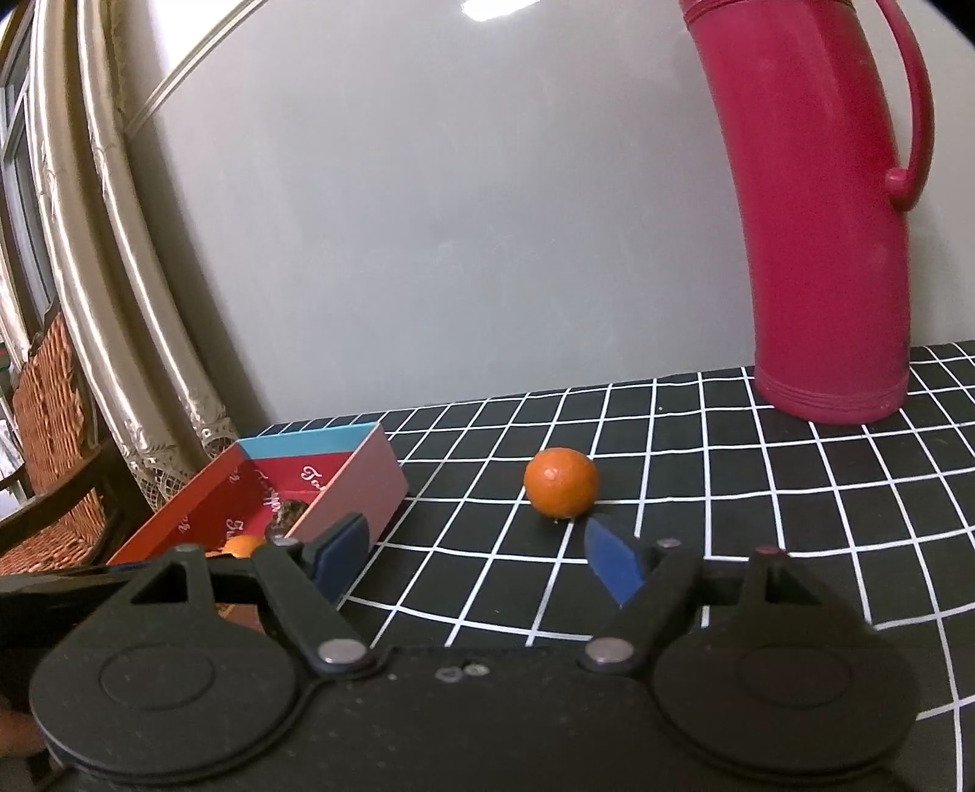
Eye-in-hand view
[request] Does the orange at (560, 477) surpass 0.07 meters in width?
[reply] Nope
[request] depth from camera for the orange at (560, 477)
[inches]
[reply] Somewhere near 9.3 inches.
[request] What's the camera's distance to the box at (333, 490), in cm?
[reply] Maybe 25.4 centimeters.
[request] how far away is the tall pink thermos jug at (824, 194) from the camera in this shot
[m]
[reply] 0.176 meters.
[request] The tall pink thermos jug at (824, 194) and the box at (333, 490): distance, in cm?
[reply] ~33.7 centimeters
